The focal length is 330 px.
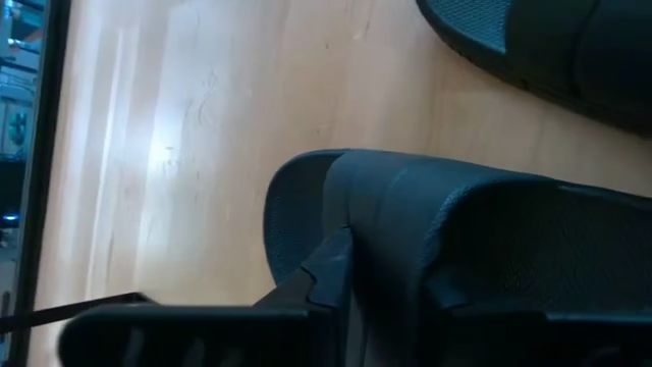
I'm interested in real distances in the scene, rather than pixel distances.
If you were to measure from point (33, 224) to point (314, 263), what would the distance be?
49.6cm

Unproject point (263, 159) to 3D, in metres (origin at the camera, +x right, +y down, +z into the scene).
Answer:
(-0.039, -0.016, 0.198)

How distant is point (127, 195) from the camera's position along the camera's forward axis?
283 millimetres

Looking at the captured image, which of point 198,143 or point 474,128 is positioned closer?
point 474,128

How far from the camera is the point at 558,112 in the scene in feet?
0.389

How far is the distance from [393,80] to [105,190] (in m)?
0.288

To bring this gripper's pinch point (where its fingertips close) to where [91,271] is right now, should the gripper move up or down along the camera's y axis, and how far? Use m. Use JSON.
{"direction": "down", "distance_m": 0.061}

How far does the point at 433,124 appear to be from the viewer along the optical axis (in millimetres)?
143

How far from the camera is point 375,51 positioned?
162mm

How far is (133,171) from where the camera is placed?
28.0 cm

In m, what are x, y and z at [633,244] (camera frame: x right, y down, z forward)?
(0.089, 0.017, 0.095)

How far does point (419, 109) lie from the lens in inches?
5.80

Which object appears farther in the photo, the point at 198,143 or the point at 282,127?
the point at 198,143

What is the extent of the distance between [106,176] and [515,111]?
0.335m

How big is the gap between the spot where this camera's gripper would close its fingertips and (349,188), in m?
0.020

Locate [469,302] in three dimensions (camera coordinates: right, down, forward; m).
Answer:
(0.026, 0.021, 0.060)

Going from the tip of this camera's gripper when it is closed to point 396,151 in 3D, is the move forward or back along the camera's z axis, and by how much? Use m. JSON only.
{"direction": "forward", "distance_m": 0.042}

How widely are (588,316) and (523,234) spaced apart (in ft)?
0.250

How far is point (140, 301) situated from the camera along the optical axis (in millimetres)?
254

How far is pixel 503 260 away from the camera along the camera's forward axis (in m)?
0.105

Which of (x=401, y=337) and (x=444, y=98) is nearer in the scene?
(x=401, y=337)

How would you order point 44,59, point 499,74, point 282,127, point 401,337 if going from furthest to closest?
point 44,59 → point 282,127 → point 499,74 → point 401,337

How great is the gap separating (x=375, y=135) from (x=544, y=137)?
69 mm

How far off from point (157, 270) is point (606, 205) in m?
0.267

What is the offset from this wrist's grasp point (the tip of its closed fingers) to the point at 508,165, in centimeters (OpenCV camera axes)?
(5.9, -2.7, 1.7)

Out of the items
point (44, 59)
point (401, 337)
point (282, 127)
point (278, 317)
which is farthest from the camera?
point (44, 59)

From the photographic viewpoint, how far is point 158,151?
261 mm
